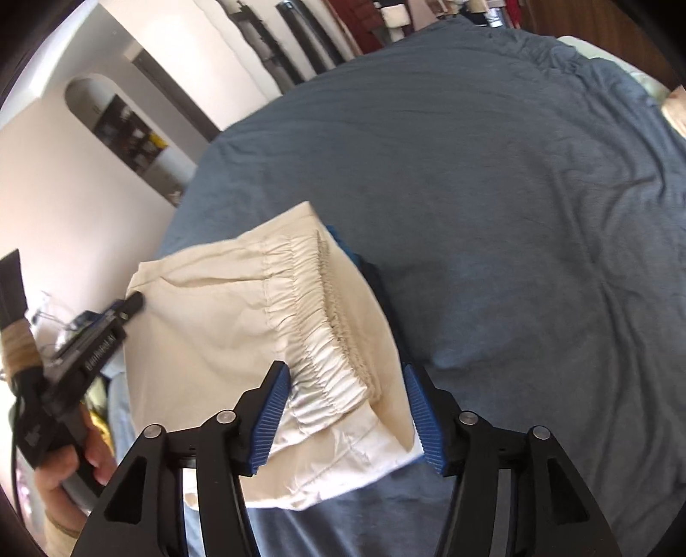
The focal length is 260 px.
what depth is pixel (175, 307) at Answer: approximately 18.6 cm
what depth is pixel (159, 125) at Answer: approximately 194.5 cm
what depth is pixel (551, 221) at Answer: approximately 22.2 cm
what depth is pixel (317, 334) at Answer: approximately 13.6 cm
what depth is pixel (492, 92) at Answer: approximately 36.4 cm
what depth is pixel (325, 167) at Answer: approximately 43.6 cm
